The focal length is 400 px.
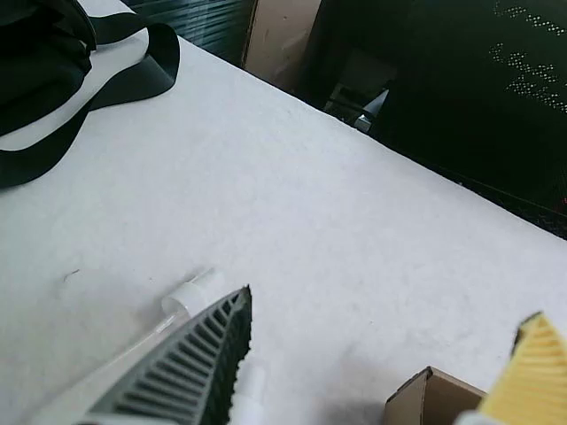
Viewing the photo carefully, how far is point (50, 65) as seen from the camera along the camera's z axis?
31.8 centimetres

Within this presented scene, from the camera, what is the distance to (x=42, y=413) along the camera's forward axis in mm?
191

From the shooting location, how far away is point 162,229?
0.941 feet

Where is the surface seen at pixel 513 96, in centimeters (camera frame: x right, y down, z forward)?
(31.3, -16.0, 54.8)

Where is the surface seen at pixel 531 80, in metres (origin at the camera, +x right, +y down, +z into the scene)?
(0.325, -0.175, 0.527)

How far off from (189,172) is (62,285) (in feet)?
0.45

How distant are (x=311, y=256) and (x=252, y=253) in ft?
0.16

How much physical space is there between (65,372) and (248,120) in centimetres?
28.6

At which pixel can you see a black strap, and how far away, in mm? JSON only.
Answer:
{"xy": [73, 133], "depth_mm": 312}

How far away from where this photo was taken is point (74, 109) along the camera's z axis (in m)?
0.33

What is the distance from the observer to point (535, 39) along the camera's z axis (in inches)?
19.61

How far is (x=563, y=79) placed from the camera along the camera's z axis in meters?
0.51

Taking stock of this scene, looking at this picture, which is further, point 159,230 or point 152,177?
point 152,177

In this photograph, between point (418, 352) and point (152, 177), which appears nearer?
point (418, 352)

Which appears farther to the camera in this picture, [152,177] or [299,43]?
[299,43]

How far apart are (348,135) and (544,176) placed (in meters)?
0.34

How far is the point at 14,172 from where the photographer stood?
0.27m

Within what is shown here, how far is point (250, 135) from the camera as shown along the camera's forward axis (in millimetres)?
400
